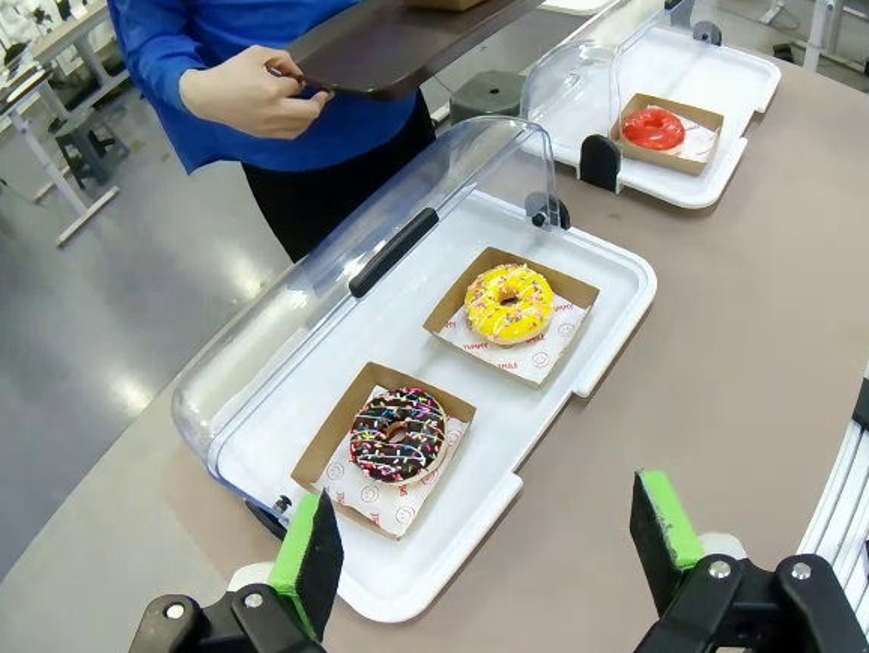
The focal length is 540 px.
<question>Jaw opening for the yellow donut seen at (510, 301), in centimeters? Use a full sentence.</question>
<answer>From the image, the width of the yellow donut seen at (510, 301) is estimated at 9.0 centimeters.</answer>
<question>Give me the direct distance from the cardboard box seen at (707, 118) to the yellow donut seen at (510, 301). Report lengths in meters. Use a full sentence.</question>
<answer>The vector from the cardboard box seen at (707, 118) to the yellow donut seen at (510, 301) has a length of 0.435 meters.</answer>
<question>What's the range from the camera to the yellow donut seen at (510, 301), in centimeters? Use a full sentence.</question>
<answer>The range from the camera to the yellow donut seen at (510, 301) is 57.6 centimeters.</answer>
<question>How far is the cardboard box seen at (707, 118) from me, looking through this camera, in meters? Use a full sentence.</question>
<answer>The camera sees the cardboard box seen at (707, 118) at a depth of 0.703 meters.</answer>
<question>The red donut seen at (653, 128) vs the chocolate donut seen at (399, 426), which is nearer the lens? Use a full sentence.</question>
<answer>Of the red donut seen at (653, 128) and the chocolate donut seen at (399, 426), nearest the camera position is the chocolate donut.</answer>
